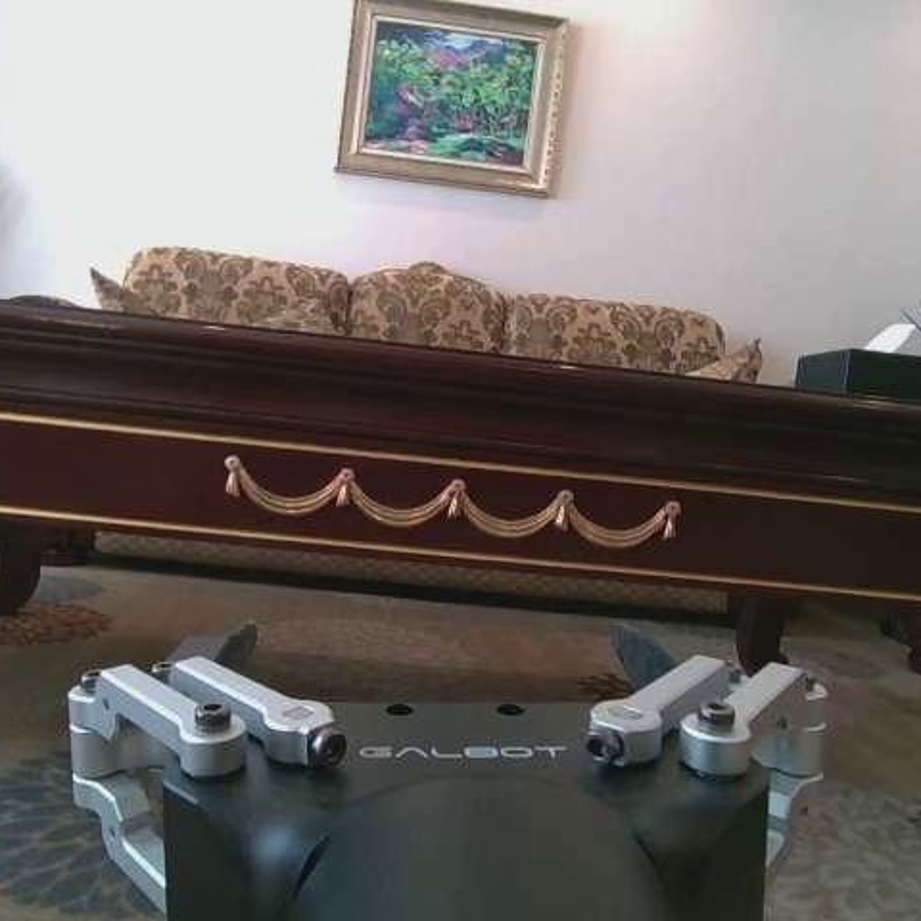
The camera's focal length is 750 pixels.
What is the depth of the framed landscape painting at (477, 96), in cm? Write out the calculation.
True size ≈ 78.1 cm
Opposite edges: (348, 81), (559, 106)
Apparent size = √((559 - 348)² + (106 - 81)²) = 212 px
Distance = focal length × true size / apparent size = 750 × 78.1 / 212 = 276.3 cm
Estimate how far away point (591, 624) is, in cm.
185.3
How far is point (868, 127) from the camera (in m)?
2.816
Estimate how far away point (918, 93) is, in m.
2.817
